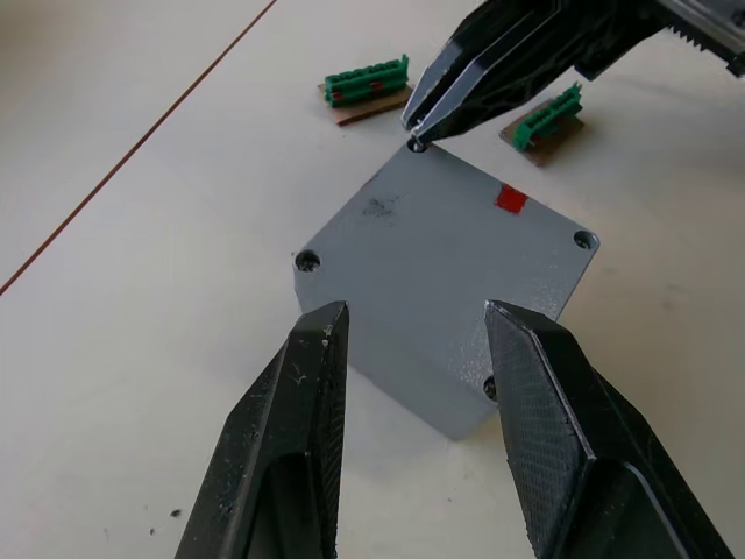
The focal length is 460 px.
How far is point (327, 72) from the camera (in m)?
0.251
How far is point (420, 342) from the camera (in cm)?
12.9
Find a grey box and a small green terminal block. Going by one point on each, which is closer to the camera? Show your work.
Grey box: pixel (423, 245), depth ≈ 14.3 cm
Small green terminal block: pixel (376, 80), depth ≈ 23.7 cm
Depths: 14.3 < 23.7
Answer: grey box
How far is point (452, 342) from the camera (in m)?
0.129
